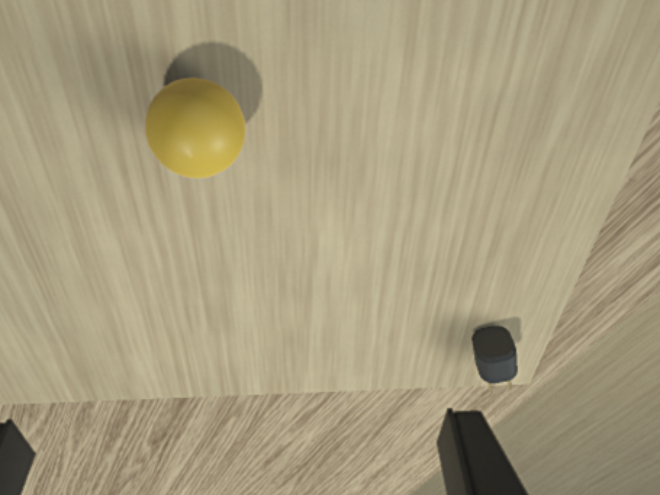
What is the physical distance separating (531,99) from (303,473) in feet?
1.173

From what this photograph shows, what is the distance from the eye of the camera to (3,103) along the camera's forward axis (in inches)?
8.98

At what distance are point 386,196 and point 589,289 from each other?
0.151m

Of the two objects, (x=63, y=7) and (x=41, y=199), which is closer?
(x=63, y=7)

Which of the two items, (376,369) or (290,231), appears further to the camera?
(376,369)

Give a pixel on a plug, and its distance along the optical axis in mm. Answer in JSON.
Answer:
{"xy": [495, 356], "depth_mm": 331}

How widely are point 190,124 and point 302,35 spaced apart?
0.059 m

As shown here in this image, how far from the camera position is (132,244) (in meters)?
0.284

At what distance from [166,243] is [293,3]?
13.9 centimetres

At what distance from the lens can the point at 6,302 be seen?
12.03 inches

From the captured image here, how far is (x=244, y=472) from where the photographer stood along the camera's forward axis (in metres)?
0.457

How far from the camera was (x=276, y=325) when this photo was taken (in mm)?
335

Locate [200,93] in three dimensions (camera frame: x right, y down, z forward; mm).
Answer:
(-49, -58, 204)

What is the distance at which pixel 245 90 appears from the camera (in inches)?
9.14

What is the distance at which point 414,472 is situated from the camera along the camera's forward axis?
1.567ft

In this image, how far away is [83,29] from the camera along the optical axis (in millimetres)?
210

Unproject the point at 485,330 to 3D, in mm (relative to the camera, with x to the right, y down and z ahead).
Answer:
(98, 52, 346)

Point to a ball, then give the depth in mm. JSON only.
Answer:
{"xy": [195, 128], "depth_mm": 201}

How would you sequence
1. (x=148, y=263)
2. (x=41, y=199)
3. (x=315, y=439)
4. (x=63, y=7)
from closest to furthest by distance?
(x=63, y=7) → (x=41, y=199) → (x=148, y=263) → (x=315, y=439)
